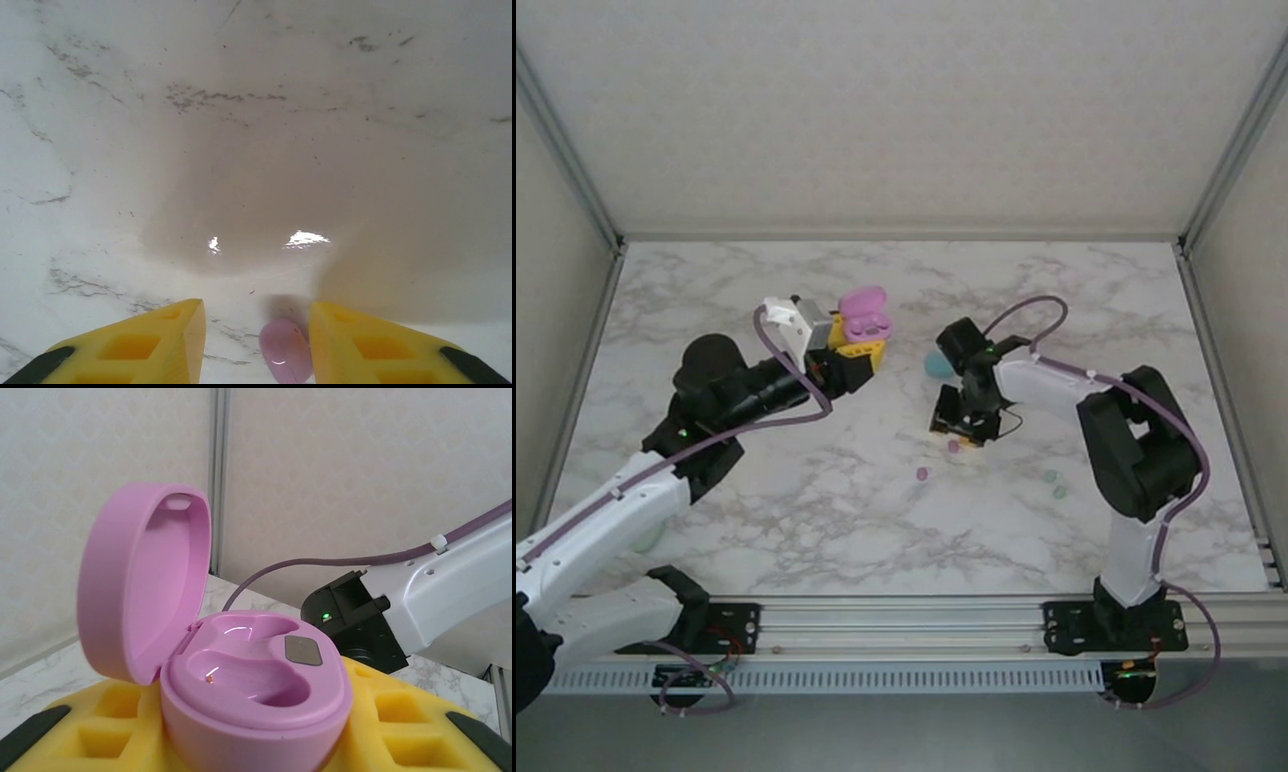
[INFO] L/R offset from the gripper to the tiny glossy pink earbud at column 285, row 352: Right 0.3 inches
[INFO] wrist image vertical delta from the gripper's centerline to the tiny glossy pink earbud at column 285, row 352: Down 0.5 inches
